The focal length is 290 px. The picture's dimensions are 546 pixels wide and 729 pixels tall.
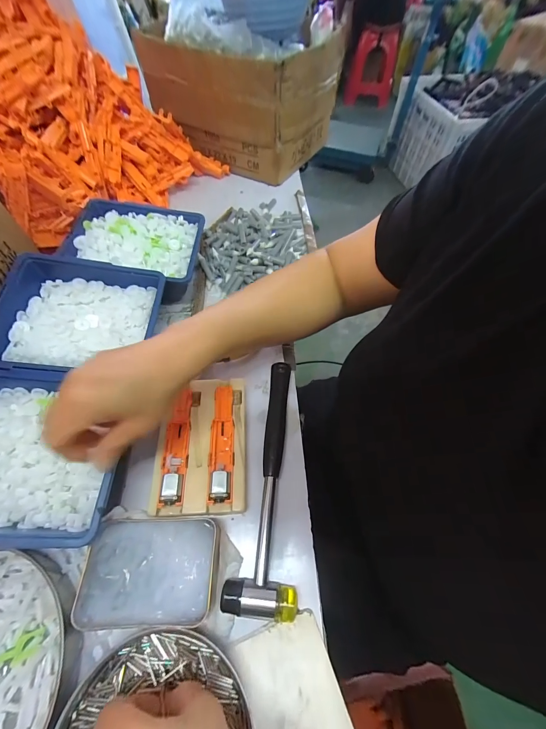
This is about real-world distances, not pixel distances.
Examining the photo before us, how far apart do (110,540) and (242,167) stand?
662 mm

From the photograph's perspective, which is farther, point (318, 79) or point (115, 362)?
point (318, 79)

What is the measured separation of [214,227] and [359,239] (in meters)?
0.289

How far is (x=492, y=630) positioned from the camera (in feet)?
1.000

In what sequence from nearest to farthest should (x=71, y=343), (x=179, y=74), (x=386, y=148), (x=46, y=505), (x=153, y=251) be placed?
(x=46, y=505)
(x=71, y=343)
(x=153, y=251)
(x=179, y=74)
(x=386, y=148)

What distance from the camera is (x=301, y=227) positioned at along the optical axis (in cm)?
50.7

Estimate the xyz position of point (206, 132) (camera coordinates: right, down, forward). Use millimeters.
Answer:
(-137, -474, 595)

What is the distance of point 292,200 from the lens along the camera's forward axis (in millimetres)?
567

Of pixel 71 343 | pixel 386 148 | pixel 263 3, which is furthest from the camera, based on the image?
pixel 386 148

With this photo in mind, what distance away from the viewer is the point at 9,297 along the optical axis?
330 mm

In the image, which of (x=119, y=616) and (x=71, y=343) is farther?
(x=71, y=343)

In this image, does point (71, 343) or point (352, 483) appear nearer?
point (71, 343)

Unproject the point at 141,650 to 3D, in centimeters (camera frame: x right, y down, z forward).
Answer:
(-10.1, 22.0, 22.4)

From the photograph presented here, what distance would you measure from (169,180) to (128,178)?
7.5 cm

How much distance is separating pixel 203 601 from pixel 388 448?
312 mm

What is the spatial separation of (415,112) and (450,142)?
347 millimetres

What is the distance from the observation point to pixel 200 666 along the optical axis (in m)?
0.221

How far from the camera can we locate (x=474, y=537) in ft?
1.186

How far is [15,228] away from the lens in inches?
14.37

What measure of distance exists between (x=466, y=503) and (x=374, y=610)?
175 millimetres

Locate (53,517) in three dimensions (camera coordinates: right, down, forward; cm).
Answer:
(-18.9, 13.2, 25.1)

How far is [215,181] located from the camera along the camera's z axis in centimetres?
62.7

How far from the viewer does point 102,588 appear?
0.248m
